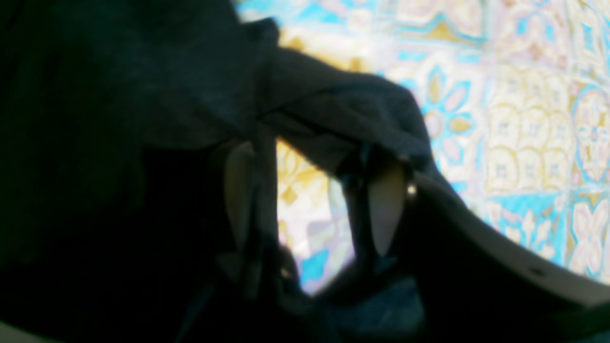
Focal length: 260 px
Of the two, point (430,35) and point (318,116), the one nearest the camera is point (318,116).
Of point (577,64) and point (364,86), the more distant from the viewpoint is point (577,64).
Measured point to point, point (318,116) and point (430,35) are 3.4 inches apart.
The image puts point (401,121) at a depth of 4.9 inches.
The image puts point (334,166) at a depth of 4.5 inches.
Point (323,186) has a depth from the camera of 4.5 inches.
The segment joining point (334,166) and point (323,186) has a length of 0.4 inches.
